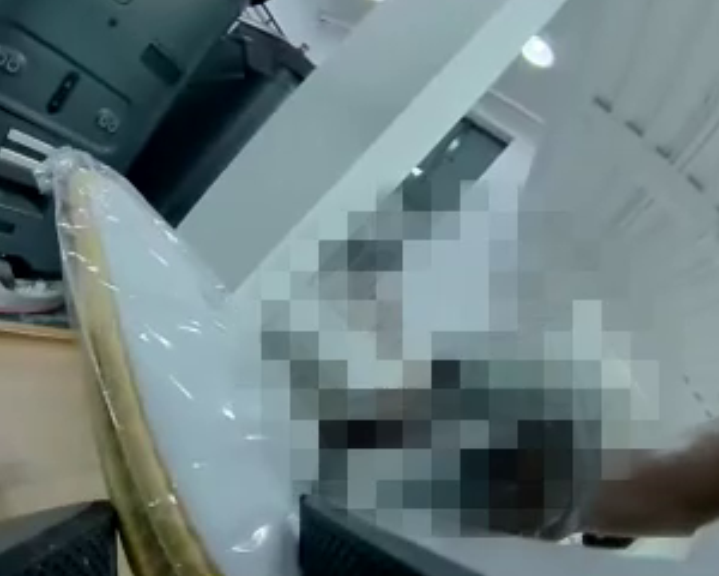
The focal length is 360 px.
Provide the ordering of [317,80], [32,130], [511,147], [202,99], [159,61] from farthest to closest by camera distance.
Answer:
1. [511,147]
2. [202,99]
3. [317,80]
4. [159,61]
5. [32,130]

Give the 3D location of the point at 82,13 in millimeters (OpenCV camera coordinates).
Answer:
(-395, -484, 408)

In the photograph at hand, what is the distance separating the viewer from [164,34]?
0.56 m

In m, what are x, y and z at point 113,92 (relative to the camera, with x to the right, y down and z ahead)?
(-0.428, -0.398, 0.545)

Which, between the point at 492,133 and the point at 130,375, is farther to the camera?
the point at 492,133

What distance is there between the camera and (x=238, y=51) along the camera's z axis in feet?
3.14

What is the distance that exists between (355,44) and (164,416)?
0.89m

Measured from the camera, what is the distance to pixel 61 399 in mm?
233

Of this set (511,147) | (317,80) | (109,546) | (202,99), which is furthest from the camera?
(511,147)

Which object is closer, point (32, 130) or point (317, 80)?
point (32, 130)

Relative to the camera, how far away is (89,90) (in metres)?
0.50

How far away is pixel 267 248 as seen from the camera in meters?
0.69

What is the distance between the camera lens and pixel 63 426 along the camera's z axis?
218mm

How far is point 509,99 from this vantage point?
5662mm

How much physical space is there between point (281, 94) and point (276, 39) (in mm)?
169

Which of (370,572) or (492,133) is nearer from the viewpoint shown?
(370,572)

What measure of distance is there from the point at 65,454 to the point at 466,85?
959 millimetres

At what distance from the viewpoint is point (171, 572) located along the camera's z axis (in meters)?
0.06

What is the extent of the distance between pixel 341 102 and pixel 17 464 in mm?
795

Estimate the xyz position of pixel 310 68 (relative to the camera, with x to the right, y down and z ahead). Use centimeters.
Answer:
(-10.0, -63.3, 99.1)

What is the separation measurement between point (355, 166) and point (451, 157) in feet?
21.03

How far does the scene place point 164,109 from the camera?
2.206 ft

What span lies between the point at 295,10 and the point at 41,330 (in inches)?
274.39
